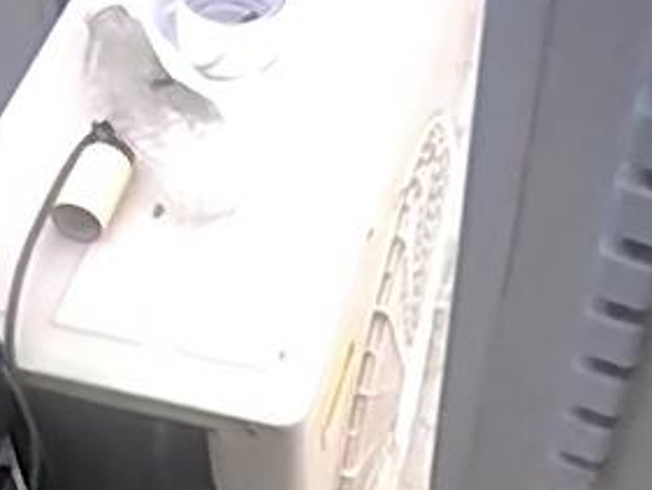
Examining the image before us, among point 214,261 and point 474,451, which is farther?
point 214,261

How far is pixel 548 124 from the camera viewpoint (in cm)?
42.1

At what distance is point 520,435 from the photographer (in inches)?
21.11

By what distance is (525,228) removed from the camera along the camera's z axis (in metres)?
0.463

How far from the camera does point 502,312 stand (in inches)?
19.95

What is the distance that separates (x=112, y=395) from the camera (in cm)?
84.8

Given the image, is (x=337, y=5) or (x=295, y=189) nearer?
(x=295, y=189)

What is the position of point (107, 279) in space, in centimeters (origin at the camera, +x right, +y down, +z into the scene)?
(-15.1, 2.4, 89.6)

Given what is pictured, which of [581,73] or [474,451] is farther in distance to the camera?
[474,451]

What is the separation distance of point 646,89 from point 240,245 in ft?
1.869

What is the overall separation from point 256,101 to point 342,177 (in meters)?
0.096

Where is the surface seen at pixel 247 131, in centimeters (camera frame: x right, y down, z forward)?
(-6.1, -8.8, 100.2)

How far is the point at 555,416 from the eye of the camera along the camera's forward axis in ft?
1.679

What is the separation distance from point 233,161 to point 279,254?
3.65 inches

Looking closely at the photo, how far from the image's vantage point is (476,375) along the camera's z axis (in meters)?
0.543

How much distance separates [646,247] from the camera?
16.64 inches

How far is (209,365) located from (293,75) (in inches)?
12.03

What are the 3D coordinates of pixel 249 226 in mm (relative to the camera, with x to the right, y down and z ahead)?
(-55, -13, 934)

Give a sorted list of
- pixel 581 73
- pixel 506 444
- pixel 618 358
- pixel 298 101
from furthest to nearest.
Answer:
pixel 298 101 > pixel 506 444 > pixel 618 358 > pixel 581 73

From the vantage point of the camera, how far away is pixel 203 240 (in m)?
0.922

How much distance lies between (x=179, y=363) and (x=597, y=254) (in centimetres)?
45.9

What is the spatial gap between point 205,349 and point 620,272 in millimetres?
461

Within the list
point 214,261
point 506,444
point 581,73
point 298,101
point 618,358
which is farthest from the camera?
point 298,101
